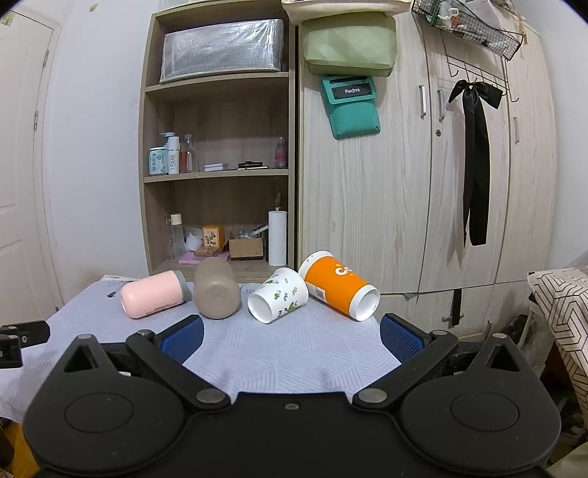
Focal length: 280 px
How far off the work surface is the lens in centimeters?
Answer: 22.8cm.
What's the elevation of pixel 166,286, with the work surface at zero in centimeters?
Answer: 4.5cm.
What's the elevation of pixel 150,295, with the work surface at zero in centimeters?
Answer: 3.8cm.
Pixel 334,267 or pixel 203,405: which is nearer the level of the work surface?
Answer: Pixel 334,267.
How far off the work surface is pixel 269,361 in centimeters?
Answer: 0.0cm.
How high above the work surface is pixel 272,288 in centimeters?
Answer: 5.2cm.
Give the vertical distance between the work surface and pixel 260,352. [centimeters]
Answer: 0.0cm.
